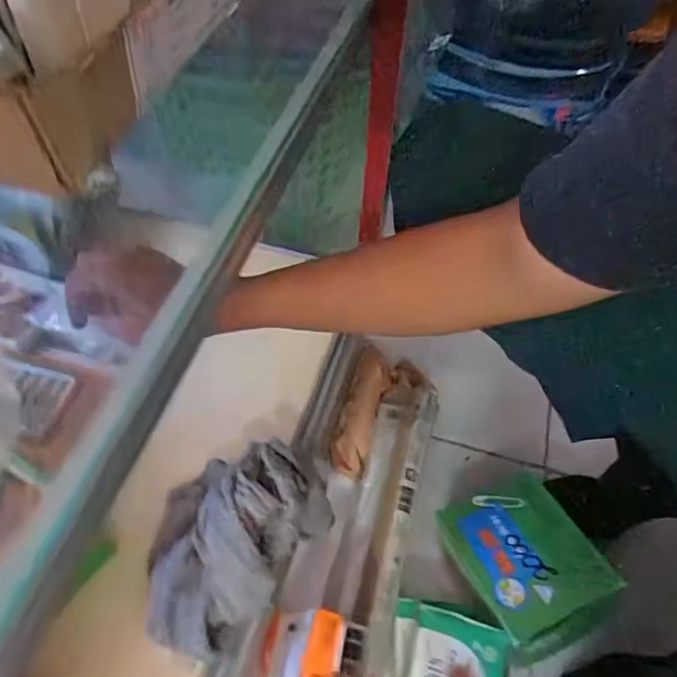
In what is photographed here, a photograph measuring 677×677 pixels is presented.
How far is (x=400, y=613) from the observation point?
458mm

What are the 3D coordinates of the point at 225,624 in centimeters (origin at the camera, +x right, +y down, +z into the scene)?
(-8.3, 21.1, 38.1)

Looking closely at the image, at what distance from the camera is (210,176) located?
62.4 cm

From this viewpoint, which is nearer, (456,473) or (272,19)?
(272,19)

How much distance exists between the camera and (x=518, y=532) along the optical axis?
1.536 feet

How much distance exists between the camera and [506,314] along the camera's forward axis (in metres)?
0.356

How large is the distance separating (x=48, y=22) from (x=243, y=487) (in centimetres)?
31.1

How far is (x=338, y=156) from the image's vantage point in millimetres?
613

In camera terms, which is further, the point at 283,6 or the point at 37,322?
the point at 37,322

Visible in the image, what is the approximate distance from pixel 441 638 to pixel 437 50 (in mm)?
565

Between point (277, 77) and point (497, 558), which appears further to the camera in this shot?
point (277, 77)

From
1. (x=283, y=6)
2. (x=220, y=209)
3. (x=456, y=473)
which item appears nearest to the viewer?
(x=283, y=6)

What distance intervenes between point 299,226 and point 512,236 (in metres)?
0.406

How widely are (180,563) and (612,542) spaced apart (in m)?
0.394

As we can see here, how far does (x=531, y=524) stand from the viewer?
1.558 feet

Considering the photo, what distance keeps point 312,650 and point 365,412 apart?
26.1cm

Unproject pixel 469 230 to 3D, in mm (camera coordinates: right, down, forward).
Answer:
(84, -70, 339)

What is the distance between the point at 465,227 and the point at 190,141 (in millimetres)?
372

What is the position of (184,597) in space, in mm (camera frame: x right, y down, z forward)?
(-113, 190, 381)

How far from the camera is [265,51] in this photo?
0.494 meters

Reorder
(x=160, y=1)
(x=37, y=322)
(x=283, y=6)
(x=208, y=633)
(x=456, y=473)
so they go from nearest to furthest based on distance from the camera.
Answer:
1. (x=160, y=1)
2. (x=208, y=633)
3. (x=283, y=6)
4. (x=37, y=322)
5. (x=456, y=473)

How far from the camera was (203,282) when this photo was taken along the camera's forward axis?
0.213 meters

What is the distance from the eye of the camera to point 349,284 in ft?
1.221
